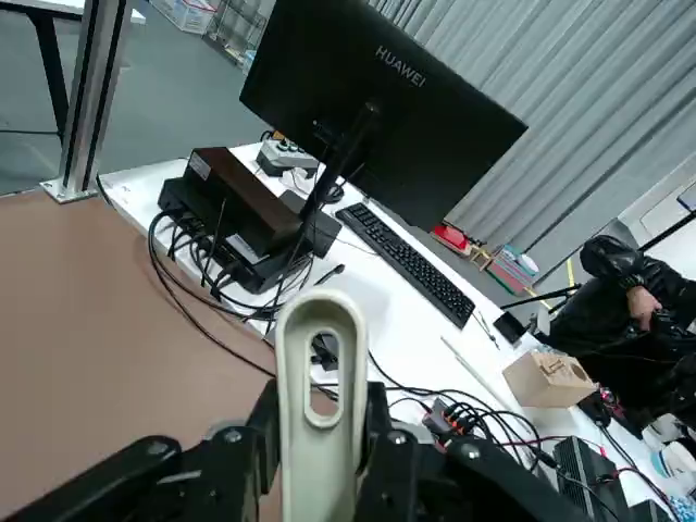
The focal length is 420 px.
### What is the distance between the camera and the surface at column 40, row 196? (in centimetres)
roughly 67 centimeters

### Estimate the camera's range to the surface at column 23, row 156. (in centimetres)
roughly 163 centimeters

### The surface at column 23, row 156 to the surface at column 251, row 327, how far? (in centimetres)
roughly 154 centimeters

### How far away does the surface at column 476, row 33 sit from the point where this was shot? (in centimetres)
roughly 296 centimeters

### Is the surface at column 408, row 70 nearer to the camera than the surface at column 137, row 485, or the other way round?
the surface at column 137, row 485

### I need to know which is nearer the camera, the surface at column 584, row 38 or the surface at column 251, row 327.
the surface at column 251, row 327

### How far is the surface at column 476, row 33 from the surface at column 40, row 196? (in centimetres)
roughly 309 centimeters

